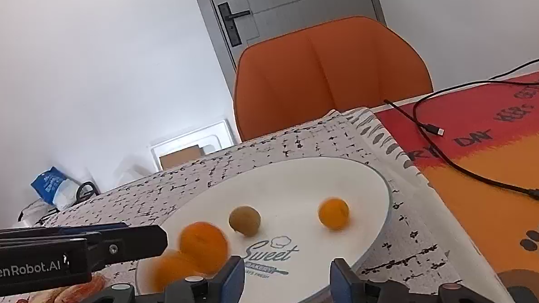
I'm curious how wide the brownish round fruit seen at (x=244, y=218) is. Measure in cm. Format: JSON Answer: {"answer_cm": 2.9}
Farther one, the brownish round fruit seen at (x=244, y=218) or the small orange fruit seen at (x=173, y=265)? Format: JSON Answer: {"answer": "brownish round fruit"}
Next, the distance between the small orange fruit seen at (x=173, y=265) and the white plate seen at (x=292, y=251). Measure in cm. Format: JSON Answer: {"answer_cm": 9.3}
